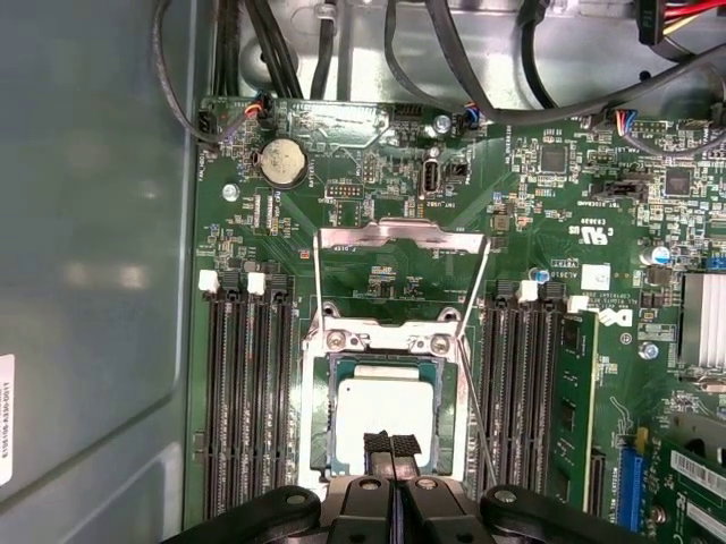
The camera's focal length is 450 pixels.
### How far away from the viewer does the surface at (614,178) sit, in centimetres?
20.4 cm

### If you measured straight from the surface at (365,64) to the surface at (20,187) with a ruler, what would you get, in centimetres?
16.2 cm

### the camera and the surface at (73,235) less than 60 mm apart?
No

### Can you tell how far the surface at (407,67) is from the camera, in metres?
0.217 m

